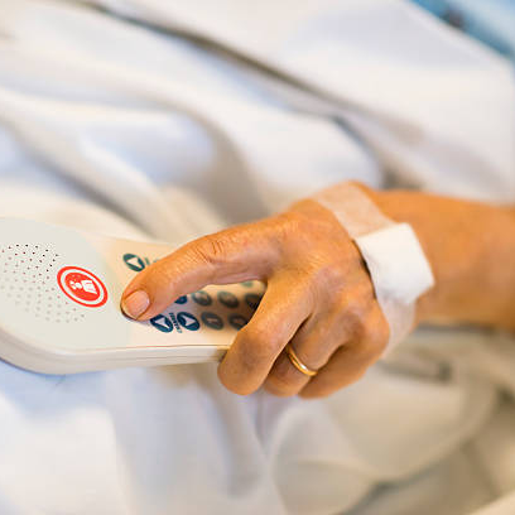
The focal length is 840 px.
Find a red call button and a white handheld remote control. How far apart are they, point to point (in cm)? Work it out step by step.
Red call button: pixel (82, 287), depth: about 36.4 cm
White handheld remote control: pixel (80, 302), depth: about 35.8 cm
Gap in the image plane: about 0.6 cm
Depth gap = 36.4 - 35.8 = 0.6 cm
Straight-line distance = sqrt(gap in the image plane^2 + depth gap^2) = sqrt(0.6^2 + 0.6^2) = 0.8 cm
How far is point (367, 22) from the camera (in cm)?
49.2
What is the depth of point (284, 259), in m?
0.392
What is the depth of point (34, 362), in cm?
34.3
